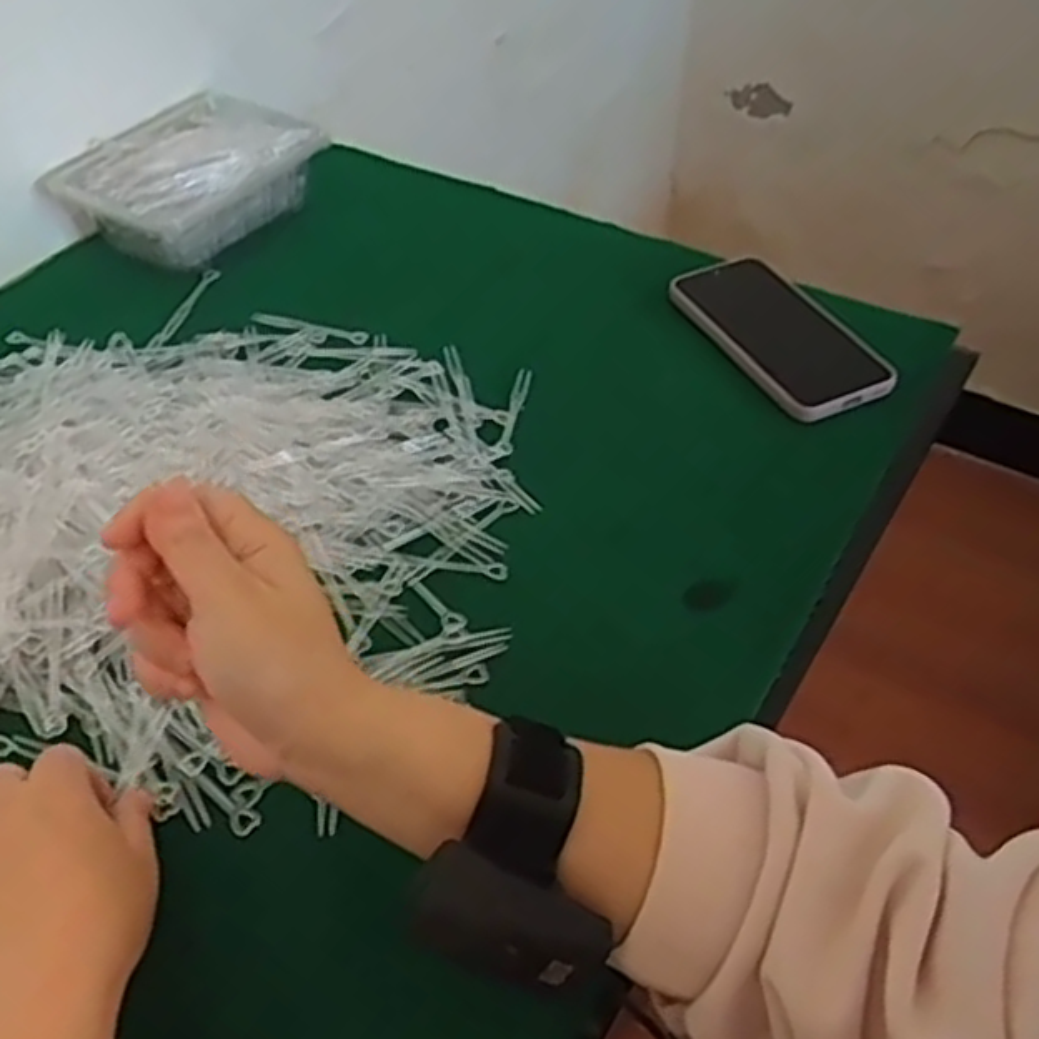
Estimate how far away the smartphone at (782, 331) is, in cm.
70.8
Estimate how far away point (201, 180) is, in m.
0.771
